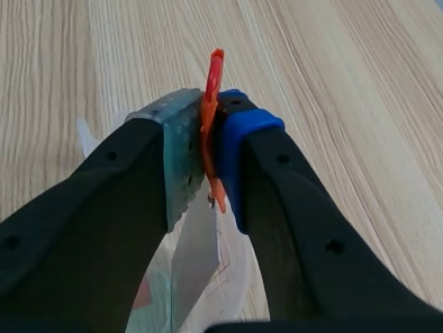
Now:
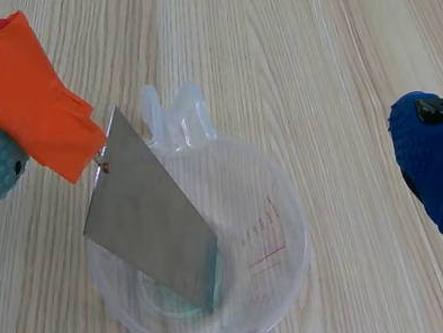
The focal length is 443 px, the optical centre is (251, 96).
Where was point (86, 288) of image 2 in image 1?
out of view
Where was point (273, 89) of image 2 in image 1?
hidden
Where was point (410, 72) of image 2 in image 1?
[348, 78]
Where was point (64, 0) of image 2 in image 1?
out of view
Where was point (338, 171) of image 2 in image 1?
hidden
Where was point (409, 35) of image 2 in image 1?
[344, 43]
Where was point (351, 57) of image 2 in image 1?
[289, 70]
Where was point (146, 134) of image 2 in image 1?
hidden
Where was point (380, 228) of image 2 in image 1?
hidden
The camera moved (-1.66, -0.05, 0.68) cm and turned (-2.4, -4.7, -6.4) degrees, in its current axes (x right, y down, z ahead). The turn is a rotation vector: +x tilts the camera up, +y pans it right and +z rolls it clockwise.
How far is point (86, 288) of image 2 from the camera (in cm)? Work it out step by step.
Same point in image 1: out of view, so can't triangulate
Estimated depth ≈ 23.3 cm
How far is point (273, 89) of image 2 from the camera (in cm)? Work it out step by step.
Same point in image 1: hidden, so can't triangulate
Estimated depth ≈ 33.9 cm
